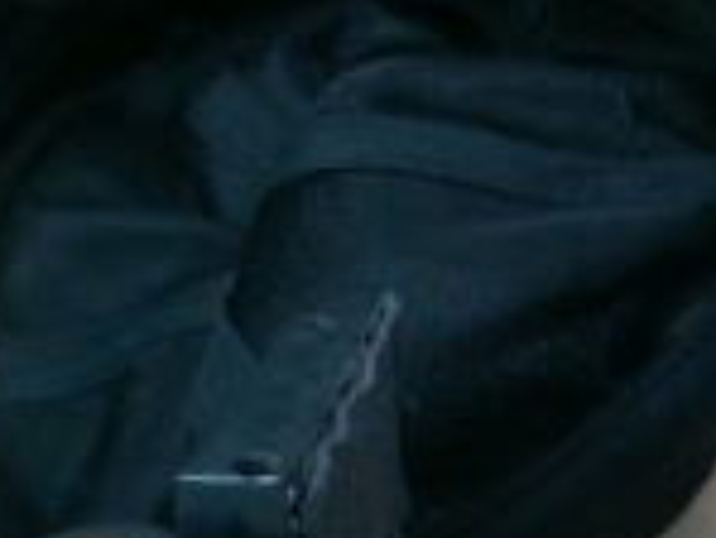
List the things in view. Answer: There is dark, folded fabric with band-like strips, a greyish gripper-like part at the bottom, and a bit of pale surface in the bottom right corner.
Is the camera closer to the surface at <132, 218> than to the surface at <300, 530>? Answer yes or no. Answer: no
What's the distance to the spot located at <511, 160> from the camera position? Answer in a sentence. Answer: The distance from the camera to the spot located at <511, 160> is 17.2 centimeters.
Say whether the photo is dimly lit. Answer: Yes, it is dim.
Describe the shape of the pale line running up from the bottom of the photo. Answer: It is a jagged, zigzagging line that slants up to the right.
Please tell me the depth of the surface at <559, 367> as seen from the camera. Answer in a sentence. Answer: The surface at <559, 367> has a depth from the camera of 15.4 centimeters.
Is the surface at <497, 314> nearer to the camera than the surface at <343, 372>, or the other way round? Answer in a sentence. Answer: Looking at the surface at <343, 372> and the surface at <497, 314>, what sits nearer the lens is the surface at <343, 372>.
